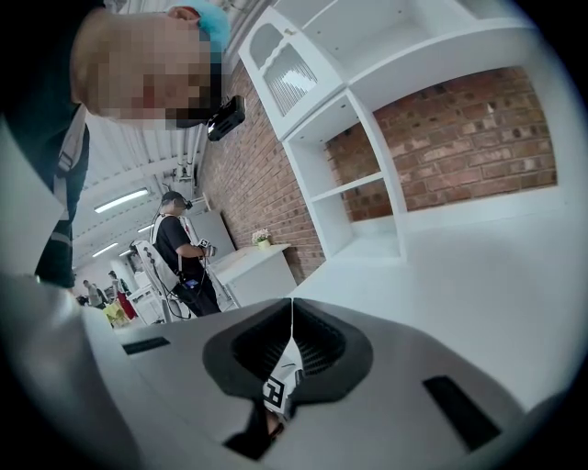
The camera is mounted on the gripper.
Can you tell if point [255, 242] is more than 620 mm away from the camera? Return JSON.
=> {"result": true}
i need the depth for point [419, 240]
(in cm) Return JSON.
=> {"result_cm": 37.3}
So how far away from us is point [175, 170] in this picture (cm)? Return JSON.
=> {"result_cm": 237.7}
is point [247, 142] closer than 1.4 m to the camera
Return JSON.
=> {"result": true}
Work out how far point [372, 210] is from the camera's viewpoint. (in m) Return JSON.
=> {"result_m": 0.620}
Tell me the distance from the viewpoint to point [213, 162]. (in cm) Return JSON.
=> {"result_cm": 174.5}
